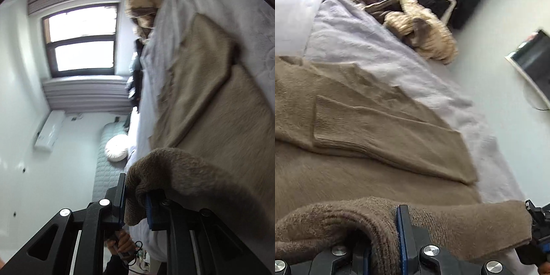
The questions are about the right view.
Prompt: Range to the brown knitted sweater near (332, 145), in cm? No need to be exact.
Response: Around 23 cm.

Prompt: Order pixel (549, 85) and pixel (547, 216) by distance to the camera: which is closest?
Response: pixel (547, 216)

Prompt: I'd like to know which is nearer the camera: pixel (351, 250) or pixel (356, 14).
Response: The nearer one is pixel (351, 250).

Prompt: Give an estimate of the distance between the brown knitted sweater near (332, 145) and pixel (539, 194). [cm] No need to be exact.
Response: About 139 cm apart.

Prompt: please estimate depth for pixel (487, 115)
[cm] No need to be exact.
Response: That's 157 cm.

Prompt: Which is more close to camera, pixel (539, 194) or pixel (471, 19)?
Response: Pixel (539, 194) is nearer.

Prompt: Between pixel (487, 115) and pixel (351, 250), what's the distance, in cm? No need to be exact.
Response: roughly 163 cm

